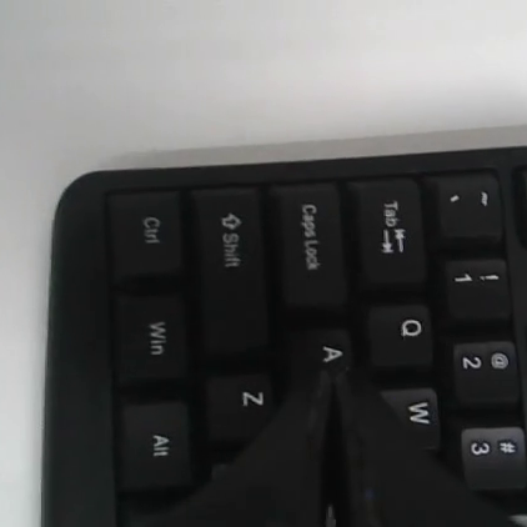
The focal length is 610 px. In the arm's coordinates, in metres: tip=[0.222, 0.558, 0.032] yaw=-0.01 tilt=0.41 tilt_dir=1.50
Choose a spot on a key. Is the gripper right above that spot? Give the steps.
Key: pixel (329, 354)
Where the gripper would land: (323, 412)
Offset right in the picture ≈ 0.000 m
Offset up in the picture ≈ 0.016 m
Picture right, in the arm's axes = (cos(yaw), sin(yaw)) = (cos(-0.01), sin(-0.01)) = (1.000, -0.010)
Picture up, in the arm's axes = (-sin(yaw), cos(yaw)) = (0.010, 1.000)
Move = offset right × picture right + offset up × picture up = 0.000 × (1.000, -0.010) + 0.016 × (0.010, 1.000) = (0.000, 0.016) m
New position = tip + move = (0.222, 0.558) + (0.000, 0.016) = (0.222, 0.574) m
Length of the move = √(0.000² + 0.016²) = 0.016 m
Lined up (within 0.02 m)? 0.016 < 0.02, so yes
